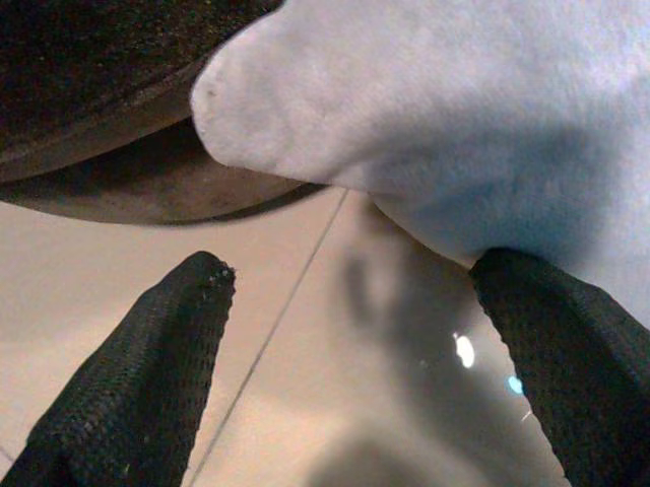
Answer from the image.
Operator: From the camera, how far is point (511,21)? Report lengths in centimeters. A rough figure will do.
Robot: Its depth is about 7 centimeters.
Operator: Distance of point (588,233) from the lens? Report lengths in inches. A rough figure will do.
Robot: Roughly 4 inches.
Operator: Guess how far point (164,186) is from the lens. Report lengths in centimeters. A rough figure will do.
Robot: It's about 26 centimeters away.
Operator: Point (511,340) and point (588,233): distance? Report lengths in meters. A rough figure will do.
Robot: About 0.03 meters apart.
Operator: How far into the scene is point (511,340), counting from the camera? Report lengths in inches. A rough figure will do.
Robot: That's 4 inches.
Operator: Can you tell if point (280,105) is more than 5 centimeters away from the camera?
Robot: Yes
